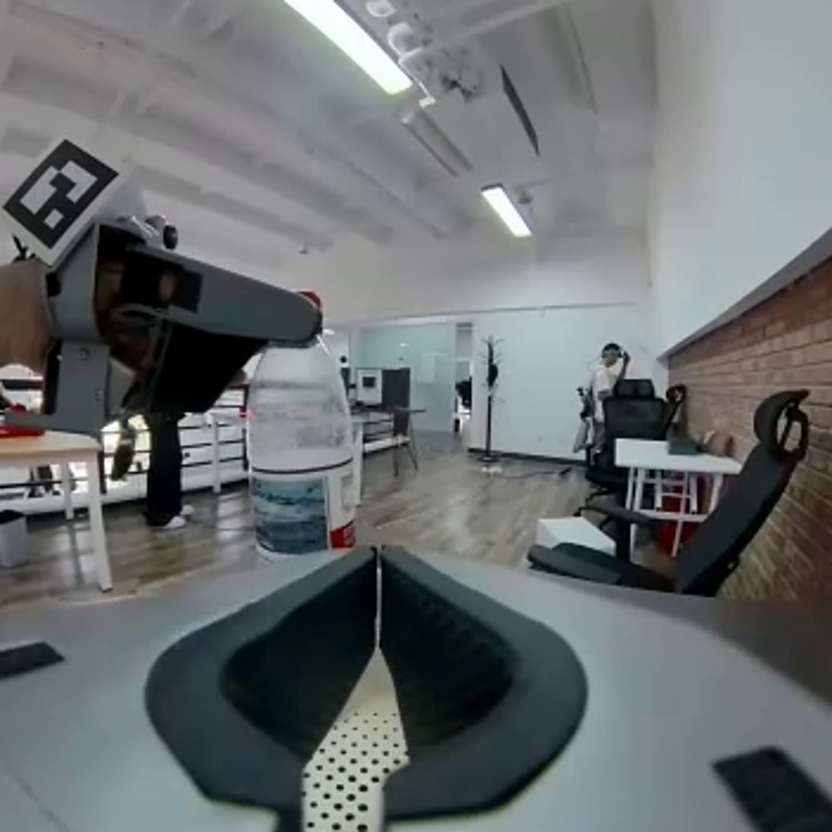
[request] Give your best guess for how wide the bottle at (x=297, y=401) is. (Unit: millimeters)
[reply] 60
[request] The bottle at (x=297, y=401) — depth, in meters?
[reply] 0.193
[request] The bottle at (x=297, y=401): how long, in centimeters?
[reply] 11.4
